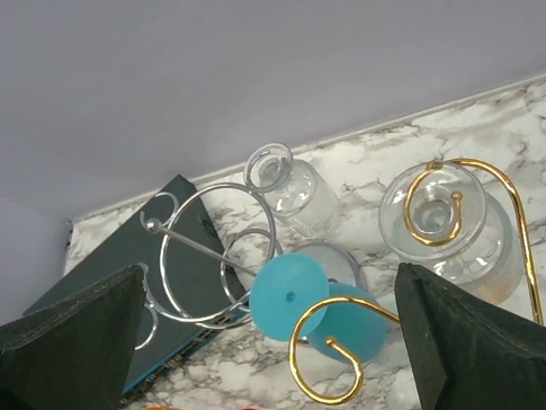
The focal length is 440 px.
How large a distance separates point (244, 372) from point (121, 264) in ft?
1.037

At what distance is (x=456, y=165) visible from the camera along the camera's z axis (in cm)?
22.8

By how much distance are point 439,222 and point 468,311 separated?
0.460 ft

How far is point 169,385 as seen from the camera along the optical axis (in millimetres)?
695

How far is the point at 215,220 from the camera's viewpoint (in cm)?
78.2

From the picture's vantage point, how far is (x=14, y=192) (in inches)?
35.93

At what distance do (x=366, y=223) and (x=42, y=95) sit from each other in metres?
0.506

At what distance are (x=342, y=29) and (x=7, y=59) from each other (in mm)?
438

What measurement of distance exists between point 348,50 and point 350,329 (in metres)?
0.349

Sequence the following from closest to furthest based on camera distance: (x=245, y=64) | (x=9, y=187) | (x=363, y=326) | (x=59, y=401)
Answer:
1. (x=59, y=401)
2. (x=363, y=326)
3. (x=245, y=64)
4. (x=9, y=187)

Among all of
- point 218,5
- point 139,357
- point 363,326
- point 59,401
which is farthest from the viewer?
point 139,357

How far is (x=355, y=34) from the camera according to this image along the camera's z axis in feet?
1.784

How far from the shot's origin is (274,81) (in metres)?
0.620

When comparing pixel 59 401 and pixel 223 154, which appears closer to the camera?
pixel 59 401

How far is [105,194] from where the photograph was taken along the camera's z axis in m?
0.919

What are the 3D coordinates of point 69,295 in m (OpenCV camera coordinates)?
(-0.385, 0.172, 0.840)

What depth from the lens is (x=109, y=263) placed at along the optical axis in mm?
822

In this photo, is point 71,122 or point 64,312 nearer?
point 64,312

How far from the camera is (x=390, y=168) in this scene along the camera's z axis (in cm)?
64.5

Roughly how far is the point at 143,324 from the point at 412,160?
1.610 ft

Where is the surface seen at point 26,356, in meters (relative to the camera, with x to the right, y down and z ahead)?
(-0.046, 0.028, 0.083)

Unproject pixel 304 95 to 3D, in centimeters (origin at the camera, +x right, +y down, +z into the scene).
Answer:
(4.6, -15.9, 64.4)

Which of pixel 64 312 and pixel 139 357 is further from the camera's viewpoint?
pixel 139 357
